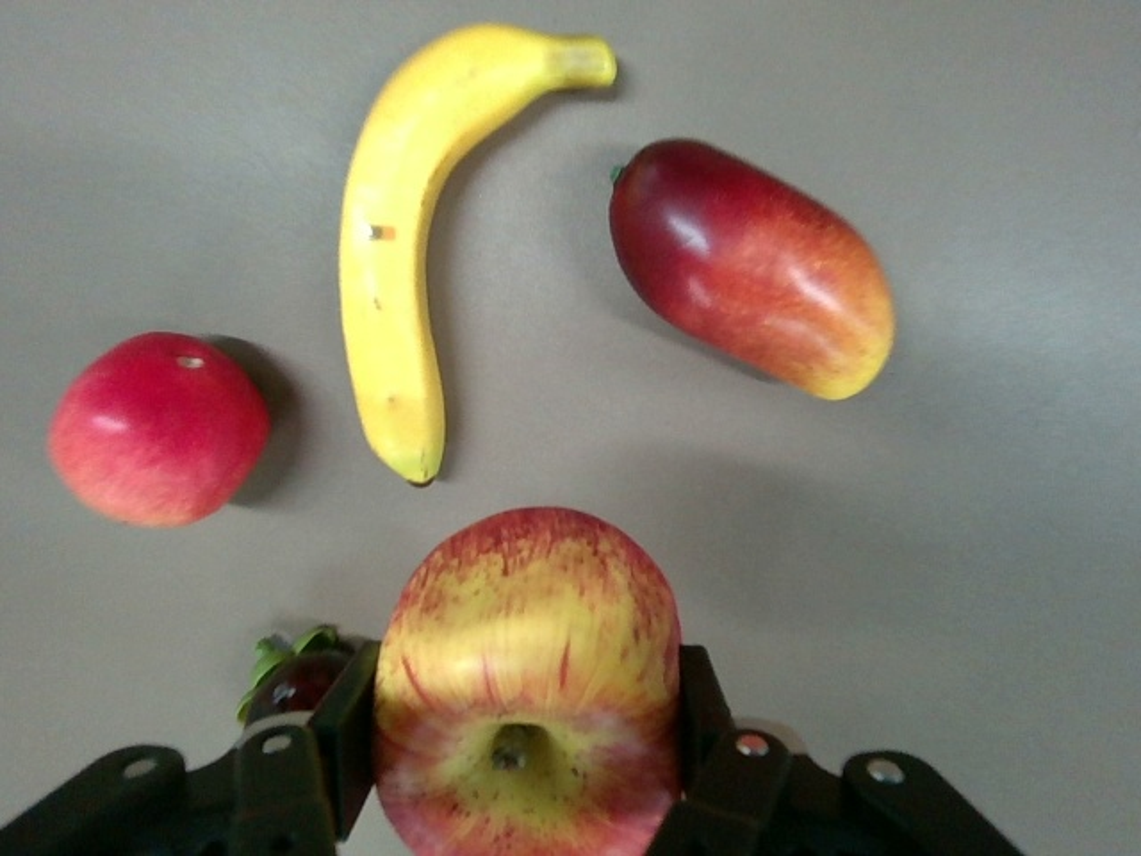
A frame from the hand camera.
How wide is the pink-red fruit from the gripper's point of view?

7.8 centimetres

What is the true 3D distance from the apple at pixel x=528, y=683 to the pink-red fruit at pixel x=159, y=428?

20.9 centimetres

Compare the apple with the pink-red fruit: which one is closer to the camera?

the apple

